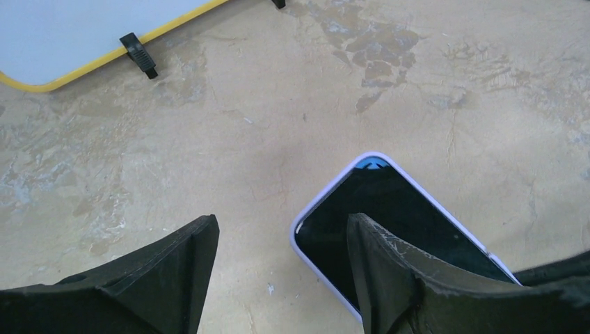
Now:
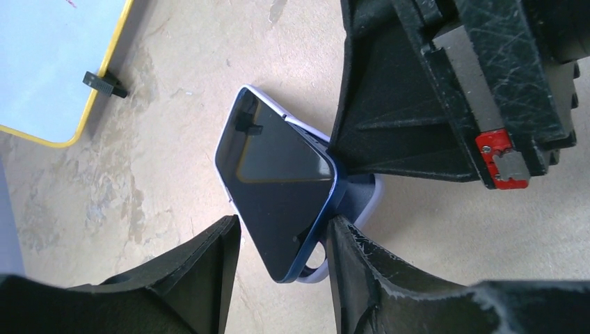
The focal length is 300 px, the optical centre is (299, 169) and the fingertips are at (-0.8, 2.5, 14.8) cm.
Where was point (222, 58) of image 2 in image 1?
[300, 110]
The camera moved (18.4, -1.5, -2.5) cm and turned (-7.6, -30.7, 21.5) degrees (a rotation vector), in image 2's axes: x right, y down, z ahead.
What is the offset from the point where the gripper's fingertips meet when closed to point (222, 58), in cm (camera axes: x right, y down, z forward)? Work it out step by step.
Same point in image 1: (300, 110)
Lens distortion: small
Without the rotation = (300, 110) rotated by (7.6, 30.7, -21.5) degrees = (441, 26)
Disparity in x = 441 − 222 = 219 px
Pixels from centre = 441 − 299 = 142 px
Depth = (focal length × move right − pixels from centre × move ahead) ÷ disparity = (300 × 18.4 − 142 × (-2.5)) ÷ 219 = (5520 − (-355)) ÷ 219 = 5875 ÷ 219 = 26.8 cm
Right of the camera = (x − centre x) × depth ÷ focal length = (222 − 299) × 26.8 ÷ 300 = -6.9 cm
Down from the camera = (y − centre y) × depth ÷ focal length = (58 − 169) × 26.8 ÷ 300 = -9.9 cm
From the fingertips = (right, down, depth) − fingertips = (-6.9, -9.9, 26.8) − (-0.8, 2.5, 14.8) = (-6.1, -12.4, 12.0) cm
Between the fingers? no
